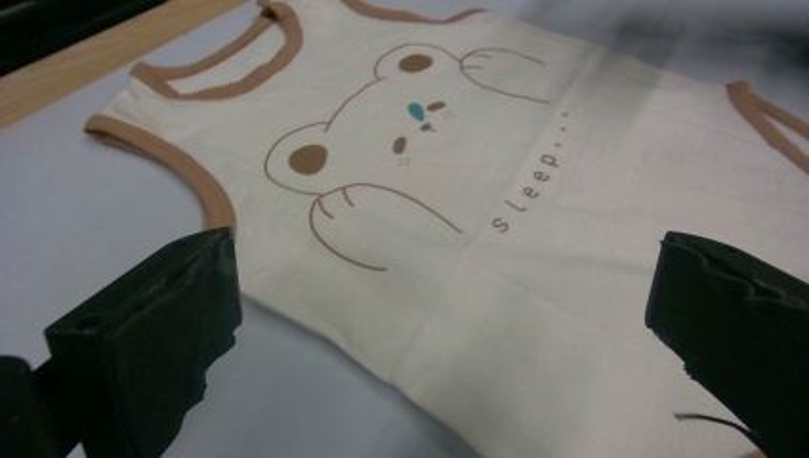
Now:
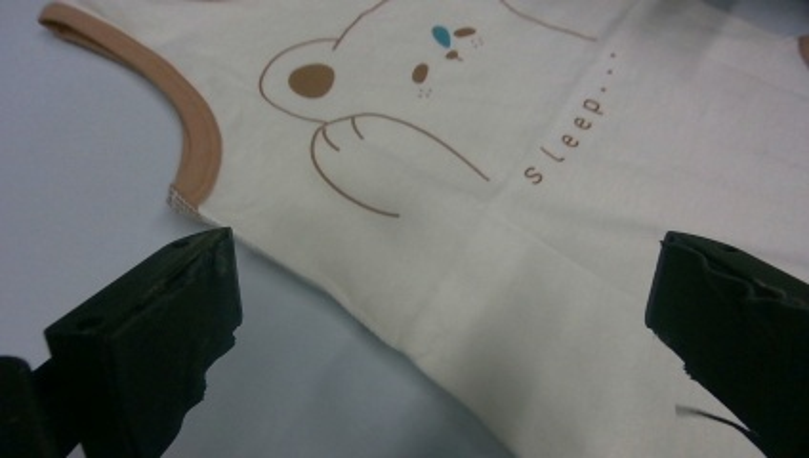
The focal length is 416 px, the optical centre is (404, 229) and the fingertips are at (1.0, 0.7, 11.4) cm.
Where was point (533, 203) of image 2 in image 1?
[501, 249]
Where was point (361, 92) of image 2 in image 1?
[350, 166]
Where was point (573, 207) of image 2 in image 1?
[536, 249]
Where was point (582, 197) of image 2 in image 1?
[544, 240]
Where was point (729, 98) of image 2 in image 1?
[668, 142]
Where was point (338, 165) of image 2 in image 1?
[333, 230]
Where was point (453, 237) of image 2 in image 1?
[432, 284]
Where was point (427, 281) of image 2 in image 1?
[411, 323]
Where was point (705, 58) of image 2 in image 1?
[644, 109]
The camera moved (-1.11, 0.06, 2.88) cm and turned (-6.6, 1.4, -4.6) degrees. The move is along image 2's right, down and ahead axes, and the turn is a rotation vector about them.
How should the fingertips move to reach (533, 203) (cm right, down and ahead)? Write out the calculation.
Match in image 1: (501, 249)
Lens distortion: small
Corrected for the turn = (501, 249) rotated by (6.6, -1.4, 4.6) degrees = (490, 208)
Shift in x = 490 - 533 = -43 px
Pixels from centre = 490 - 404 = 86 px
Depth = (focal length × move right - pixels from centre × move ahead) / shift = (416 × (-1.11) - 86 × 2.88) / (-43) = (-461.76 - 247.68) / (-43) = -709.44 / (-43) = 16.5 cm
Right of the camera = (x - centre x) × depth / focal length = (533 - 404) × 16.5 / 416 = 5.1 cm
Down from the camera = (y - centre y) × depth / focal length = (203 - 229) × 16.5 / 416 = -1.0 cm
From the fingertips = (right, down, depth) - fingertips = (5.1, -1.0, 16.5) - (1.0, 0.7, 11.4) = (4.1, -1.7, 5.1) cm
If I closed now, would that point be between the fingertips? no
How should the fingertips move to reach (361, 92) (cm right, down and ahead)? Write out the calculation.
Match in image 1: (350, 166)
Lens distortion: small
Corrected for the turn = (350, 166) rotated by (6.6, -1.4, 4.6) degrees = (345, 111)
Shift in y = 111 - 92 = 19 px
Pixels from centre = 111 - 229 = -118 px
Depth = (focal length × move down - pixels from centre × move ahead) / shift = (416 × 0.06 - (-118) × 2.88) / 19 = (24.96 - (-339.84)) / 19 = 364.8 / 19 = 19.2 cm
Right of the camera = (x - centre x) × depth / focal length = (361 - 404) × 19.2 / 416 = -2.0 cm
Down from the camera = (y - centre y) × depth / focal length = (92 - 229) × 19.2 / 416 = -6.3 cm
From the fingertips = (right, down, depth) - fingertips = (-2.0, -6.3, 19.2) - (1.0, 0.7, 11.4) = (-3.0, -7.0, 7.8) cm
If I closed now, would that point be between the fingertips? no
